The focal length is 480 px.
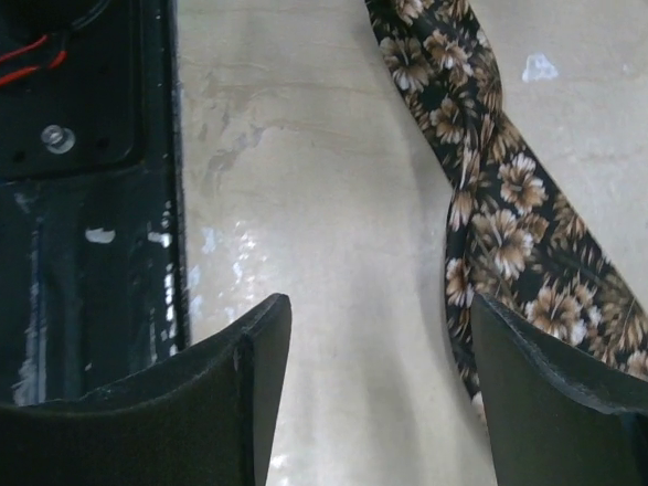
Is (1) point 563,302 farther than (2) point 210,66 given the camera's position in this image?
No

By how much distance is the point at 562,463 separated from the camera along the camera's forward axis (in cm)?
6.9

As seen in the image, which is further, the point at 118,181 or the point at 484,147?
the point at 118,181

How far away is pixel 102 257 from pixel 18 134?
0.249 feet

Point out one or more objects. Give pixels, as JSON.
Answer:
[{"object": "tie", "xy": [505, 223]}]

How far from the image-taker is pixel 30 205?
0.245m

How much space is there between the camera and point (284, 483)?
198 mm

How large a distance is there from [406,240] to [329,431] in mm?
88

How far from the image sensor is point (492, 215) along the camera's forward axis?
20.6 centimetres

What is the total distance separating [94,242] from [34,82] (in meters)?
0.089

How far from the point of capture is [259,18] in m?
0.258

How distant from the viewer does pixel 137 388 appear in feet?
0.265

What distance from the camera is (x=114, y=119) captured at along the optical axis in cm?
24.3

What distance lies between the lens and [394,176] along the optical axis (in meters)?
0.222

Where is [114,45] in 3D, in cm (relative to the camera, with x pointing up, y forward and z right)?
(9.7, 25.3, -10.3)

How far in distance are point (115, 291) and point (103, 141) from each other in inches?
2.80

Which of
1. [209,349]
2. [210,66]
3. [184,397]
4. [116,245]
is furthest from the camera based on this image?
[210,66]

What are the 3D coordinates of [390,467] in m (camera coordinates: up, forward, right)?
(-0.092, 0.191, 0.027)
